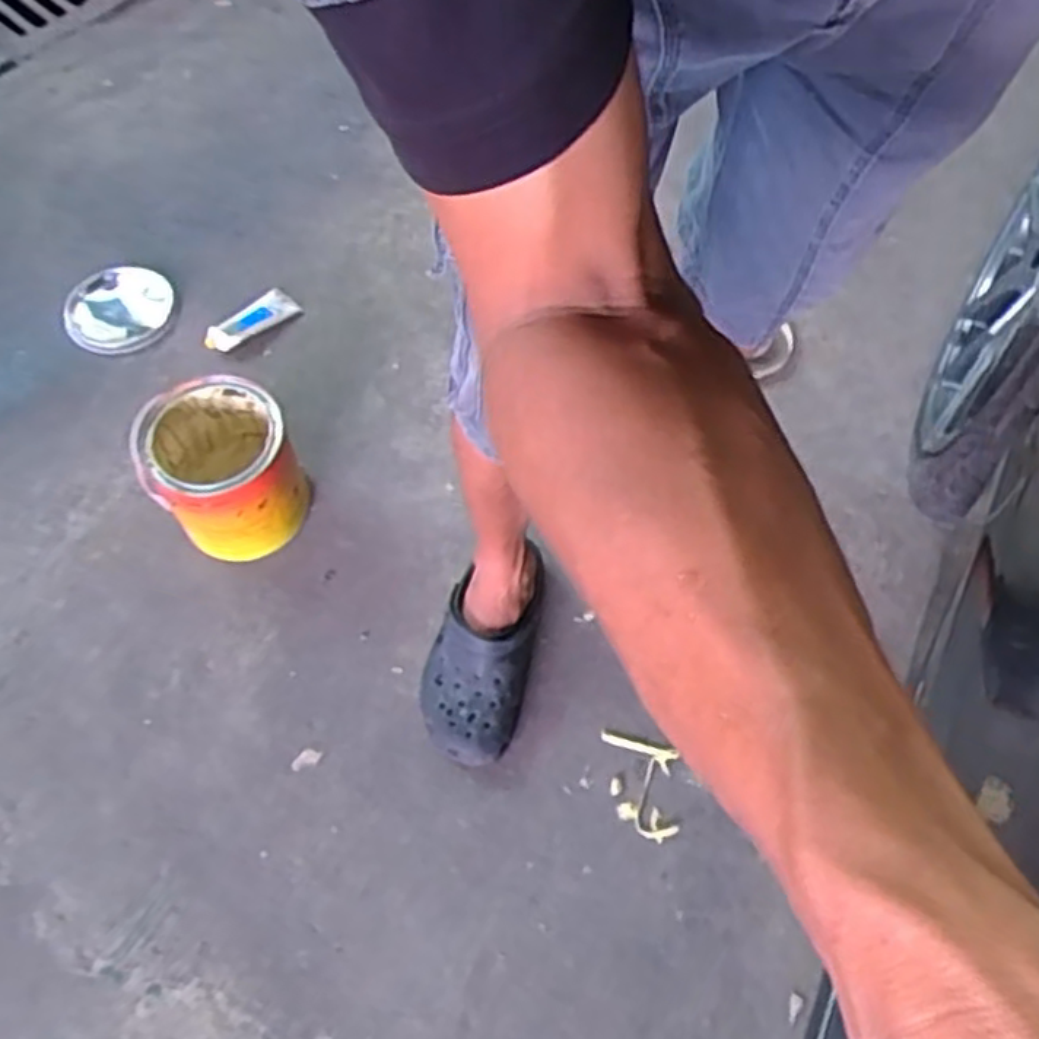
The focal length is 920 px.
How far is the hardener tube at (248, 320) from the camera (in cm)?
127.8
